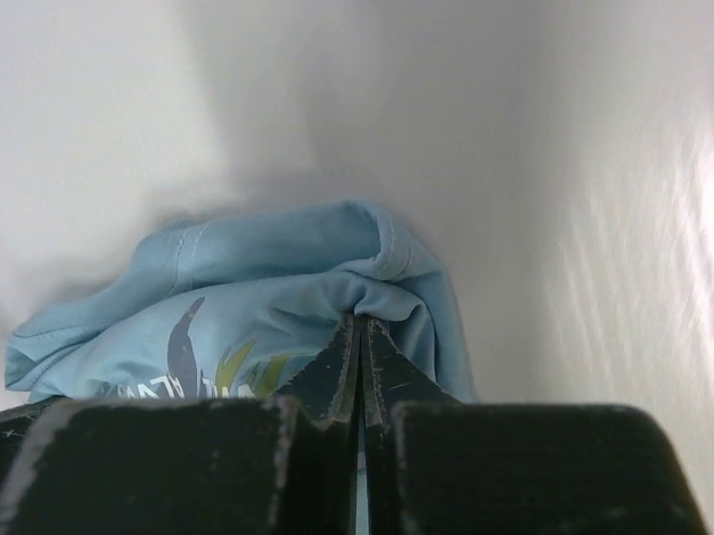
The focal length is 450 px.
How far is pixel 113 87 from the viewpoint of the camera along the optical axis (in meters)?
0.179

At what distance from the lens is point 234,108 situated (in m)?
0.156

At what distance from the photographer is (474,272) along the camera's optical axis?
13.6cm

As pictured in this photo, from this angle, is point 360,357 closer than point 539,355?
Yes

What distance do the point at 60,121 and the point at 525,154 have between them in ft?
0.669

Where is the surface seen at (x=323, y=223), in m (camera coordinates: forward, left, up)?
(0.142, 0.011, 0.015)

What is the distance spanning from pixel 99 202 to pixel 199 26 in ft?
0.335

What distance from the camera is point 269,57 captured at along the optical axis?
0.471 ft

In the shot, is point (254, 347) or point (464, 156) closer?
point (464, 156)

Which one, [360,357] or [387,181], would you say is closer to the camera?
[360,357]

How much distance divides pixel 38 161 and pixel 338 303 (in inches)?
7.19

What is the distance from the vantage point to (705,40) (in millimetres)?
95

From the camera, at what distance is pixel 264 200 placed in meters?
0.163

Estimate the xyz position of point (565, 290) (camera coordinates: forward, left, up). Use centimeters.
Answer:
(12.5, -6.0, -0.7)

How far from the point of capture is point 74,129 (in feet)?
0.651

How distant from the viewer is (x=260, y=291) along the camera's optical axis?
0.157 metres

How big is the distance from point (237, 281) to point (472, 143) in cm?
9.7

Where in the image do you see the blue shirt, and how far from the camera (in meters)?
(257, 287), 0.157 meters
